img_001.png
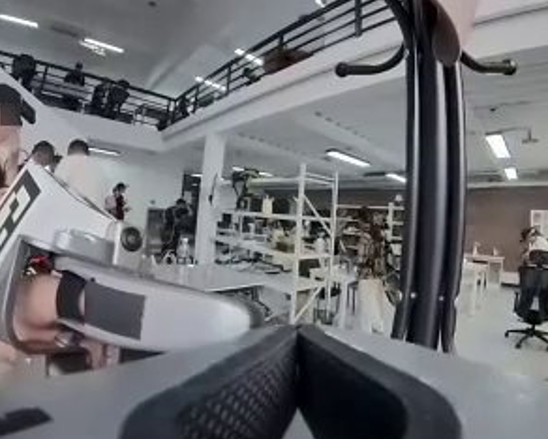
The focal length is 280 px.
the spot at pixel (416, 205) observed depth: 0.24 metres.
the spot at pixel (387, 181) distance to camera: 5.20 metres.
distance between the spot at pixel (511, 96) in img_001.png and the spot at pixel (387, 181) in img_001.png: 3.06 metres.
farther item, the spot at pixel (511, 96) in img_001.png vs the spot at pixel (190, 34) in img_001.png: The spot at pixel (190, 34) in img_001.png.
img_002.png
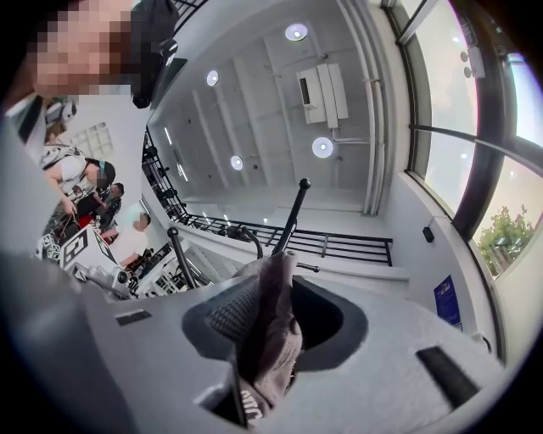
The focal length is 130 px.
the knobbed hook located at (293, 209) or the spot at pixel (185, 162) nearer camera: The knobbed hook located at (293, 209).
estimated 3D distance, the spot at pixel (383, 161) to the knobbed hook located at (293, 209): 3.13 metres.
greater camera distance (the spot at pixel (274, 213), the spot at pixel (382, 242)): The spot at pixel (274, 213).
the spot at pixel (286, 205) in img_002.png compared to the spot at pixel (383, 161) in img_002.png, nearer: The spot at pixel (383, 161) in img_002.png.
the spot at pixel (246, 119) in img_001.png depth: 3.56 metres.
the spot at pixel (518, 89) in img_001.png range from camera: 2.03 metres.
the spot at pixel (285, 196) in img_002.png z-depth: 4.69 metres.
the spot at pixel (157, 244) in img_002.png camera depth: 5.16 metres.
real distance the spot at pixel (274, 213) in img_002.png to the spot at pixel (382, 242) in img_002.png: 3.11 metres.
